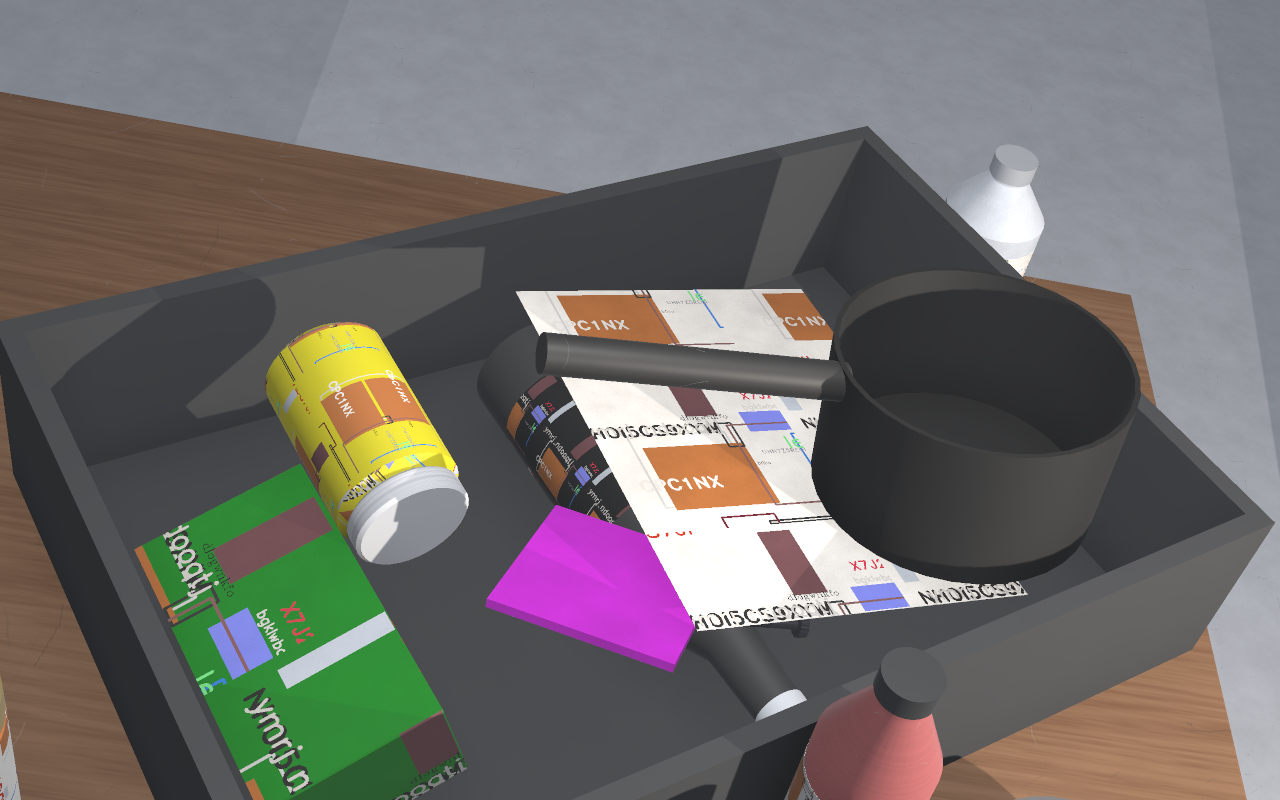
<question>From the camera, how far is the jar at (366, 442)? A rough figure will do. Tell me briefly.</question>
<answer>Roughly 849 mm from the viewpoint.</answer>
<question>Compare the point at (293, 51) with the tile at (596, 589): which one is closer to the camera? Answer in a sentence.</question>
<answer>The tile at (596, 589) sits closer.</answer>
<question>Give an estimate of the distance between the jar at (366, 442) and the box at (298, 651). A rough figure will do. Tell me briefly.</question>
<answer>Estimated: 110 mm.</answer>
<question>How far into the scene is the box at (298, 651), counting from the camera? A rough figure will do. Tell me briefly.</question>
<answer>Close to 820 mm.</answer>
<question>Need depth of the point at (142, 553) from the camera. A rough figure will do. Answer in a sentence.</question>
<answer>Its depth is about 864 mm.</answer>
<question>closest to cam between the point at (917, 540) and the point at (11, 10)? Tell me briefly.</question>
<answer>Closer: the point at (917, 540)</answer>
